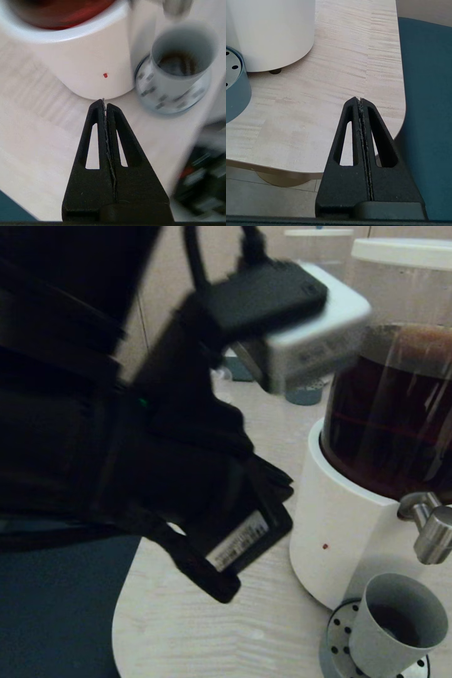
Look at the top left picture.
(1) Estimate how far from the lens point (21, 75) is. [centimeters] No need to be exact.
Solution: 49
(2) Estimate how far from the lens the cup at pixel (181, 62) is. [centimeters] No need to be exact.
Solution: 34
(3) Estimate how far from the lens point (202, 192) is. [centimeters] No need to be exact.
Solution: 90
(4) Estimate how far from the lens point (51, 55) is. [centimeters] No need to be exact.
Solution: 25
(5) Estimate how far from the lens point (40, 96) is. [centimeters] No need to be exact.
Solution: 47
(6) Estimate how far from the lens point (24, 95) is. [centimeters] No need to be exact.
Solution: 47
